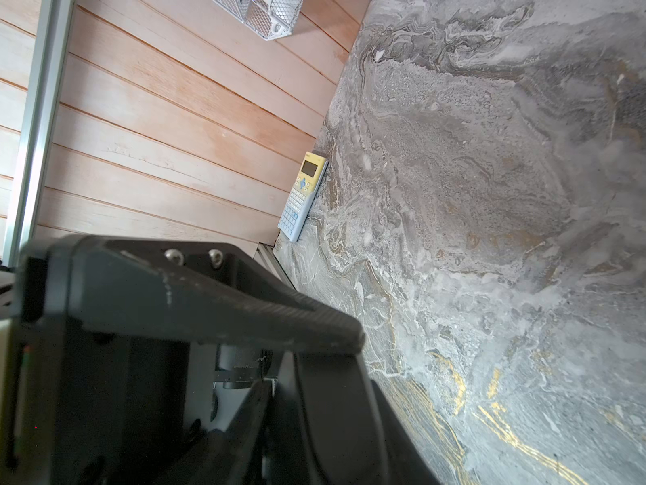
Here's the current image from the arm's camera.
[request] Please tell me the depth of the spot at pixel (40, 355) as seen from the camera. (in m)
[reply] 0.07 meters
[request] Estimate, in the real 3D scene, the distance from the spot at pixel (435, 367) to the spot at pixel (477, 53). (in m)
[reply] 0.31 meters
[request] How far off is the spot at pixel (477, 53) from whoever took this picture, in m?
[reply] 0.29 meters
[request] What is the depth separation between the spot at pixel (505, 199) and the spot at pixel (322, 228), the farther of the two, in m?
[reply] 0.23 meters
